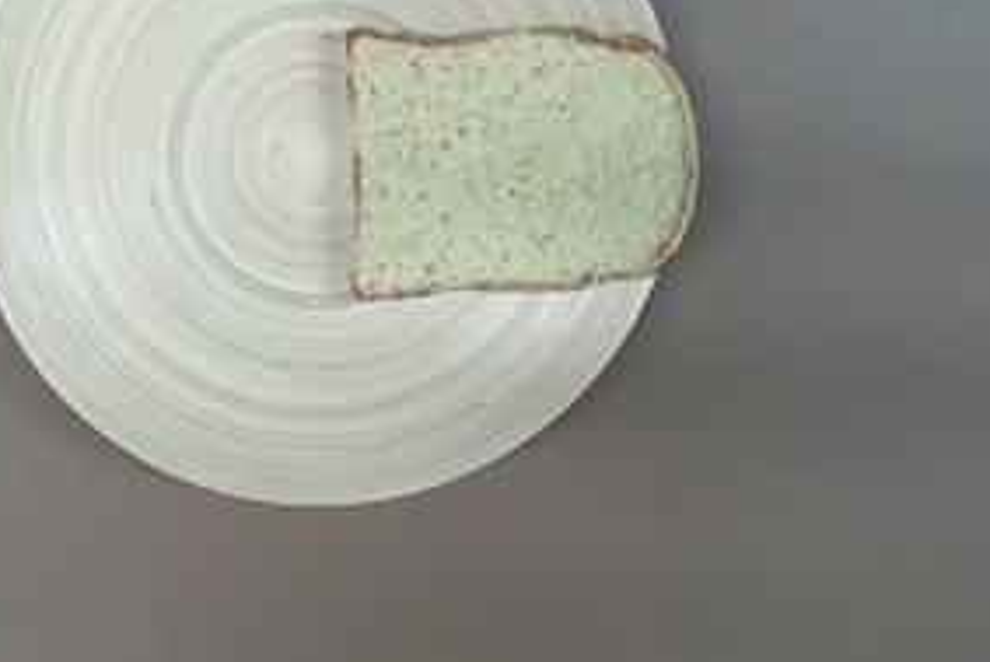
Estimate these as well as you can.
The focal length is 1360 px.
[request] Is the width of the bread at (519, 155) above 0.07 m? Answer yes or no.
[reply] Yes
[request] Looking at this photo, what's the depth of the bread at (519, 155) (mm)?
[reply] 565 mm
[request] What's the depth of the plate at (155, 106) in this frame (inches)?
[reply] 23.2 in
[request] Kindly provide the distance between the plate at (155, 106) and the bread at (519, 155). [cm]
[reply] 15.8 cm
